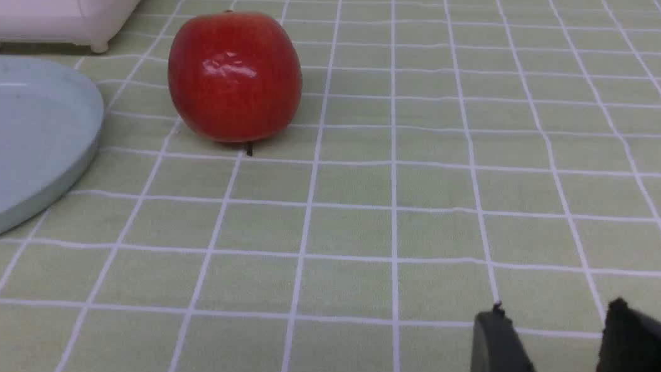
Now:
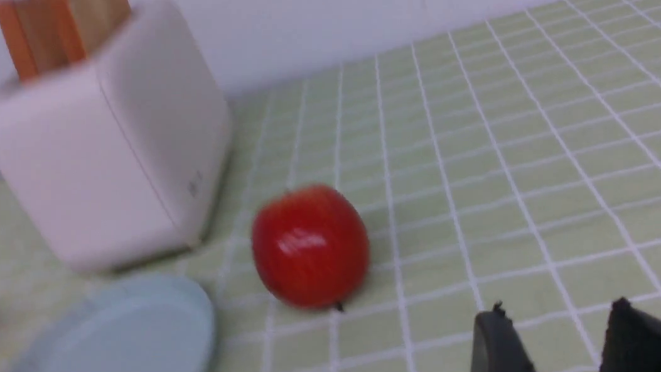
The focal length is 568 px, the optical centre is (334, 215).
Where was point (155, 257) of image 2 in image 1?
[52, 49]
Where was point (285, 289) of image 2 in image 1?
[196, 110]
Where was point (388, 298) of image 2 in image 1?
[303, 156]
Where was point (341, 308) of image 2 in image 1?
[250, 152]
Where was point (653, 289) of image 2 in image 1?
[561, 211]
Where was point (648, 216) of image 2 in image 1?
[576, 147]
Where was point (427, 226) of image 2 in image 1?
[361, 99]
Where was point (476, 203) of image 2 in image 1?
[417, 92]
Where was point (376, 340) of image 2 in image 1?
[278, 191]
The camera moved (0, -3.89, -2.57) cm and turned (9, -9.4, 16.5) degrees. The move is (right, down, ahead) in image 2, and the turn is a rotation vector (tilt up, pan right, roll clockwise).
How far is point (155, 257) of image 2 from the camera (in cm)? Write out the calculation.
In image 1: (52, 49)
Lens distortion: small
Corrected for the turn = (52, 49) rotated by (-9, 9.4, -16.5) degrees = (144, 215)
Disparity in y = 215 - 257 = -42 px
Pixels from centre = 215 - 215 = 0 px
Depth = (focal length × move down - pixels from centre × move ahead) / disparity = (568 × (-3.89) - 0 × (-2.57)) / (-42) = (-2209.52 - 0) / (-42) = -2209.52 / (-42) = 52.6 cm
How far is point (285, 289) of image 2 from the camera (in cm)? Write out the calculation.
In image 1: (196, 110)
Lens distortion: small
Corrected for the turn = (196, 110) rotated by (-9, 9.4, -16.5) degrees = (281, 230)
Disparity in y = 230 - 289 = -59 px
Pixels from centre = 230 - 215 = 15 px
Depth = (focal length × move down - pixels from centre × move ahead) / disparity = (568 × (-3.89) - 15 × (-2.57)) / (-59) = (-2209.52 - (-38.55)) / (-59) = -2170.97 / (-59) = 36.8 cm
